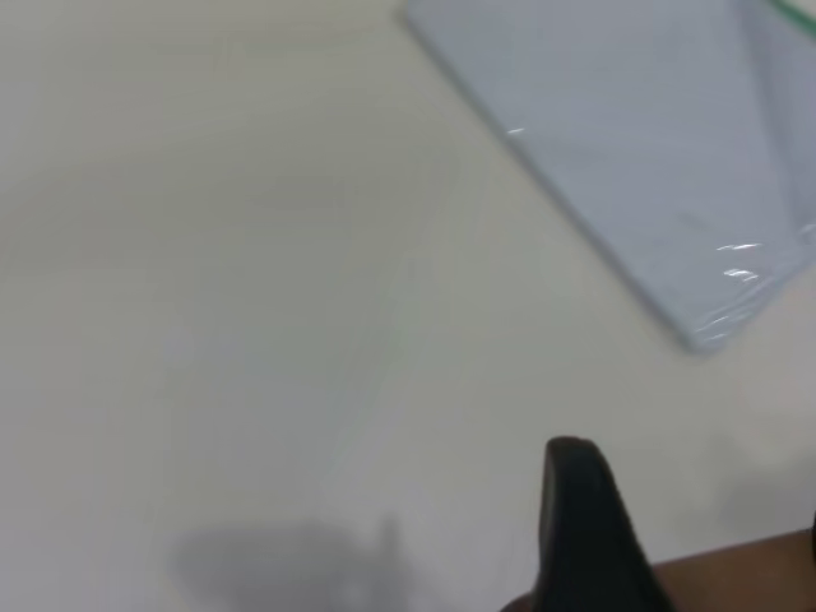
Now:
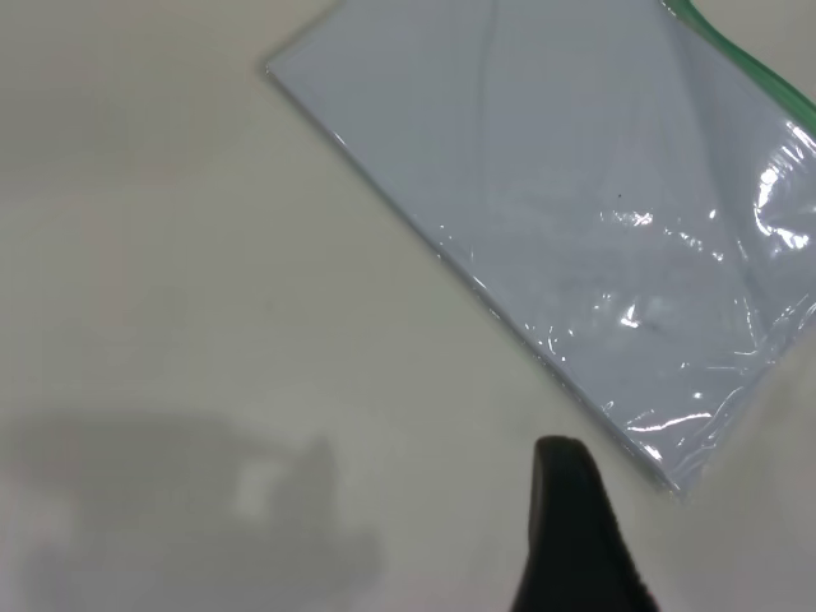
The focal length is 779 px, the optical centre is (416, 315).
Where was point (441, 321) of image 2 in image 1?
[513, 205]
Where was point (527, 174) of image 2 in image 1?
[593, 98]
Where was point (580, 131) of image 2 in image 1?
[642, 68]
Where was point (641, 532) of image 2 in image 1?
[672, 386]
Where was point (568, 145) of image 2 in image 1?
[630, 79]
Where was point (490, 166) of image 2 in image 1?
[563, 91]
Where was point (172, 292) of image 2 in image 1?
[312, 166]
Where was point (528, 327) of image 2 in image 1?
[584, 214]
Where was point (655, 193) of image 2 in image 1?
[705, 118]
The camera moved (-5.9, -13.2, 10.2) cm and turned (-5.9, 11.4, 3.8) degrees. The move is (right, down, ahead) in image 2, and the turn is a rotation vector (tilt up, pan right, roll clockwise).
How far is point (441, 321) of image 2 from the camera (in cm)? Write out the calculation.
Same point in image 1: (513, 205)
Lens distortion: small
With the camera's turn undone = (513, 205) rotated by (5.9, -11.4, -3.8) degrees = (347, 121)
Disparity in y = 121 − 321 = -200 px
Pixels from centre = 121 − 315 = -194 px
Depth = (focal length × move down − pixels from centre × move ahead) ÷ disparity = (779 × (-13.2) − (-194) × 10.2) ÷ (-200) = (-10282.8 − (-1978.8)) ÷ (-200) = -8304 ÷ (-200) = 41.5 cm
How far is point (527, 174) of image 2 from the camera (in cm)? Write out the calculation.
Same point in image 1: (593, 98)
Lens distortion: small
With the camera's turn undone = (593, 98) rotated by (5.9, -11.4, -3.8) degrees = (421, 8)
Disparity in y = 8 − 174 = -166 px
Pixels from centre = 8 − 315 = -307 px
Depth = (focal length × move down − pixels from centre × move ahead) ÷ disparity = (779 × (-13.2) − (-307) × 10.2) ÷ (-166) = (-10282.8 − (-3131.4)) ÷ (-166) = -7151.4 ÷ (-166) = 43.1 cm
